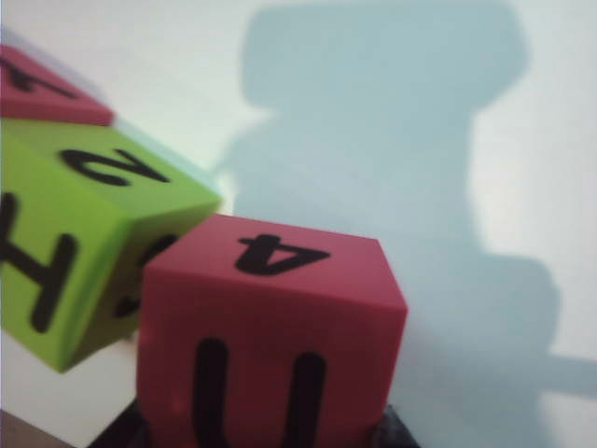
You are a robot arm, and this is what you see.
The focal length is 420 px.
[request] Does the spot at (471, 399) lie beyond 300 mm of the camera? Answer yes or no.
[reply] No
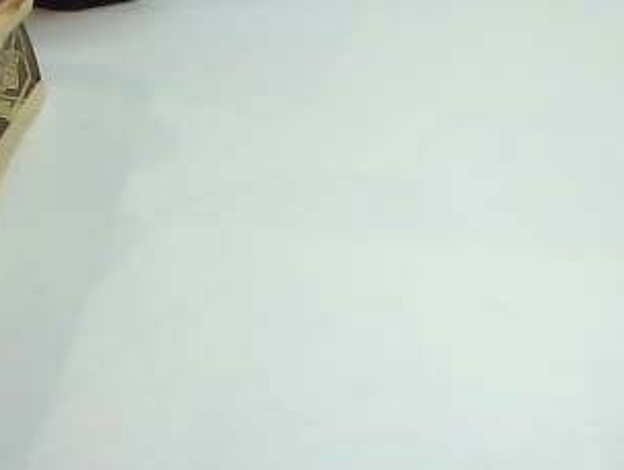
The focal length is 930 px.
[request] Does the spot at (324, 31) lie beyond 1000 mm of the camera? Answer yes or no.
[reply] No
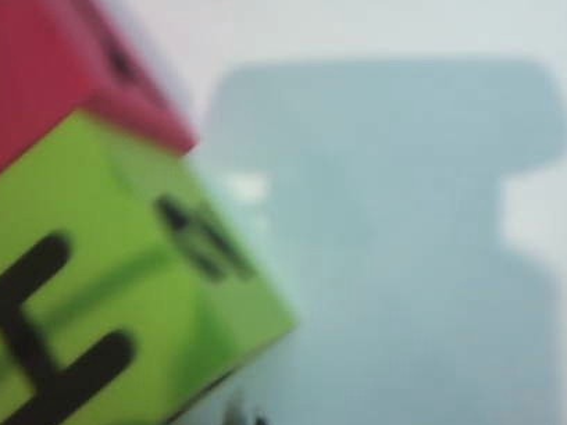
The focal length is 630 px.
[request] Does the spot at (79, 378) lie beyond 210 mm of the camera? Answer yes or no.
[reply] No
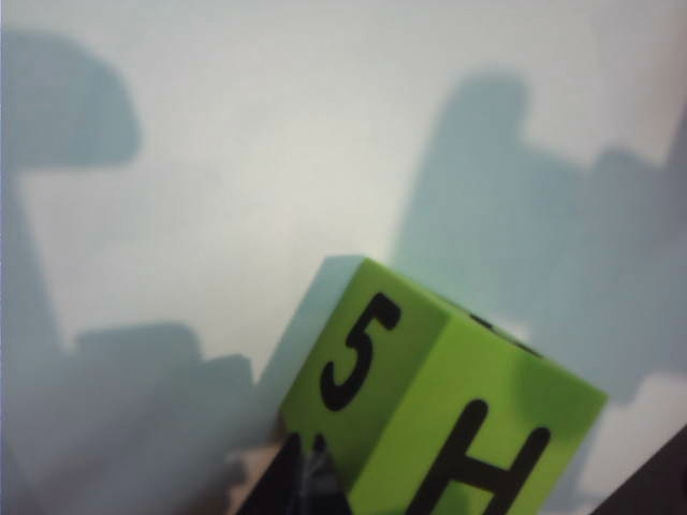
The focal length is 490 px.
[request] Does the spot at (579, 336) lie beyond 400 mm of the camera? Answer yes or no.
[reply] No
